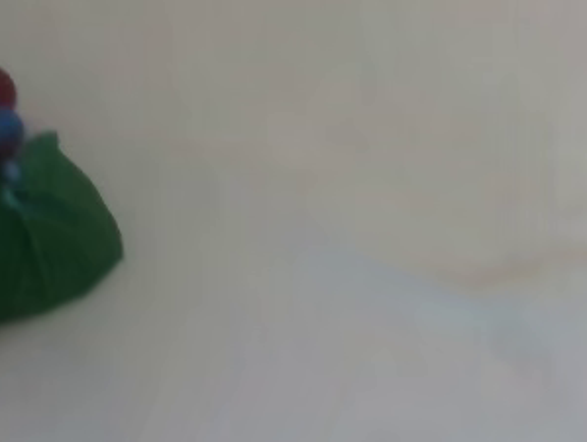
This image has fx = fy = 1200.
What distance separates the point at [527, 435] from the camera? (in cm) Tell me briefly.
The point at [527, 435] lies at roughly 39.3 centimeters from the camera.
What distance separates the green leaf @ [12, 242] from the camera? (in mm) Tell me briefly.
The z-distance from the camera to the green leaf @ [12, 242] is 367 millimeters.
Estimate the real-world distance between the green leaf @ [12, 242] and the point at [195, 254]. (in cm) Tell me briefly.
As the crow flies, the green leaf @ [12, 242] to the point at [195, 254] is 6.3 centimeters.
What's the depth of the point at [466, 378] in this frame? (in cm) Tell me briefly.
The point at [466, 378] appears at a camera distance of 39.7 centimeters.
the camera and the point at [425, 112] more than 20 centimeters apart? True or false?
true
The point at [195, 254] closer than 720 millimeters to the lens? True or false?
true
